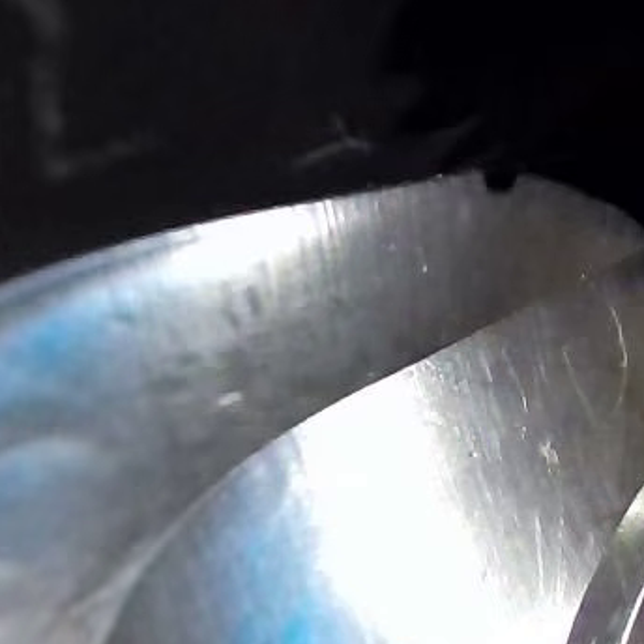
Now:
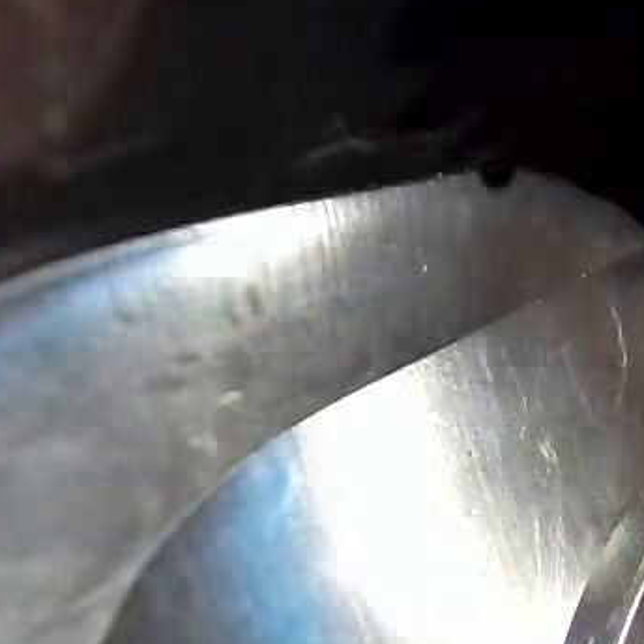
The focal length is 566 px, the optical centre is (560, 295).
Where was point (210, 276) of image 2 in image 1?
moved
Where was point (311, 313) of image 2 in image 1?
moved
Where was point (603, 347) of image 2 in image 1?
moved
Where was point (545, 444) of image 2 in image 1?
moved
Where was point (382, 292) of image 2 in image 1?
moved
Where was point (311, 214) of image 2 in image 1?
moved
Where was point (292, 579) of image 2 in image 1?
moved
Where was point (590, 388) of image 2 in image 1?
moved
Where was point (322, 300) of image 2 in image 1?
moved
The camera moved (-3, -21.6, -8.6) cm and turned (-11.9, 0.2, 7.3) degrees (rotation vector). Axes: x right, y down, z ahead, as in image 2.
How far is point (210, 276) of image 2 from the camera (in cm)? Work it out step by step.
Match in image 1: it moved, so can't triangulate
Depth ≈ 5.8 cm
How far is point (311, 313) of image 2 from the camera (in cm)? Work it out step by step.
Match in image 1: it moved, so can't triangulate
Depth ≈ 6.2 cm
